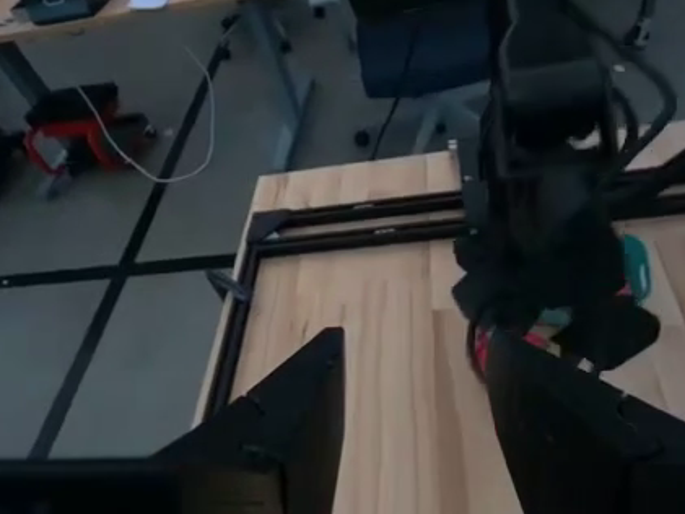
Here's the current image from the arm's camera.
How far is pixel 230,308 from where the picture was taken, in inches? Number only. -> 28.4
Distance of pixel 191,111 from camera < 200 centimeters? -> nope
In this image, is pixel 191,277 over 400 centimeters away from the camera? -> nope
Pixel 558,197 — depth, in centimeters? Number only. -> 32.1
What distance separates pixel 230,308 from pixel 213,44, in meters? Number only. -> 3.206
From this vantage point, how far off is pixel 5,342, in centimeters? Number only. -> 208.8
